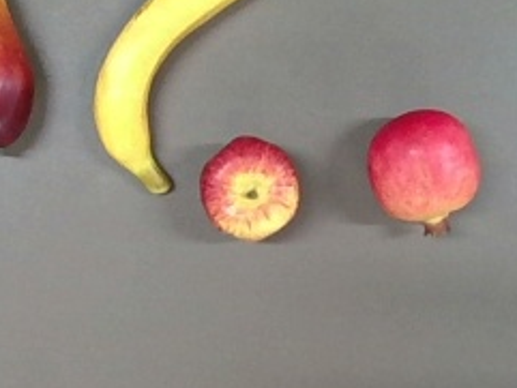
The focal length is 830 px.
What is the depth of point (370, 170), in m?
0.579
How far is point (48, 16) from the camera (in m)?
0.616
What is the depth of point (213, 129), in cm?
62.5
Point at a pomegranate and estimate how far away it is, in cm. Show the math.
Location: (421, 157)
Opposite edges: (388, 214), (457, 121)
Size in the image = √((457 − 388)² + (214 − 121)²) = 116 px
Real size ≈ 7.6 cm
Distance = focal length × real size ÷ size in the image = 830 × 7.6 ÷ 116 = 54.4 cm
